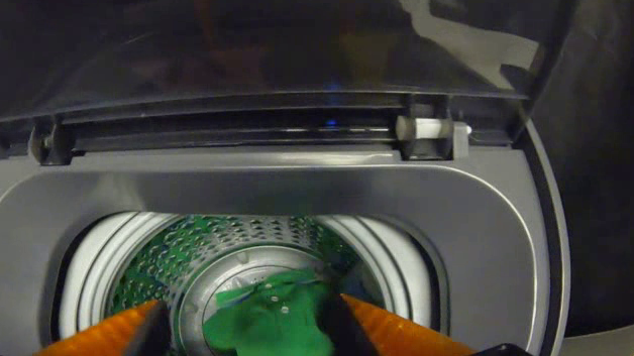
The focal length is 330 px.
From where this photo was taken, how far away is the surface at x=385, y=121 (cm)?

20.4 centimeters

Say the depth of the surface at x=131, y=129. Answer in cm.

19.4 centimeters

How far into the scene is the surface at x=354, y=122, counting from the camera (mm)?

205 millimeters

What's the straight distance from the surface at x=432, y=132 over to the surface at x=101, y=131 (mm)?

225 millimeters

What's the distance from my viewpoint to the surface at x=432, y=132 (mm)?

192 millimeters

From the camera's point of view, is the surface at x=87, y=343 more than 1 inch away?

yep

